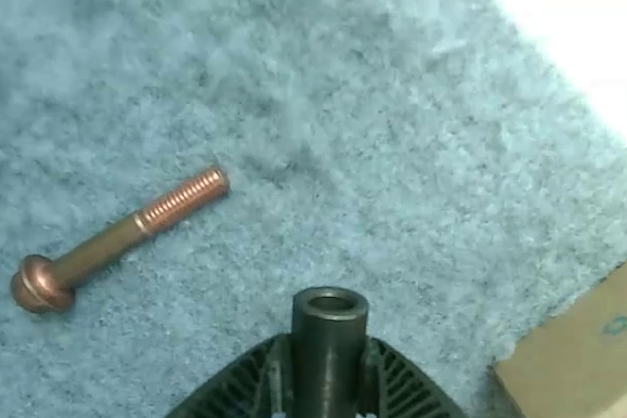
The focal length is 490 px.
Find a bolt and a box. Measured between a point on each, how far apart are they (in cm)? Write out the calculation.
Bolt: pixel (43, 286), depth ≈ 15.2 cm
Box: pixel (592, 378), depth ≈ 13.6 cm
Gap in the image plane ≈ 16.4 cm
Depth gap = 15.2 - 13.6 = 1.6 cm
Straight-line distance = sqrt(gap in the image plane^2 + depth gap^2) = sqrt(16.4^2 + 1.6^2) = 16.5 cm
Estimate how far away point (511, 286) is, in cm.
16.8
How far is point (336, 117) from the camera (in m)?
0.153
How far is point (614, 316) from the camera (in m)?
0.150
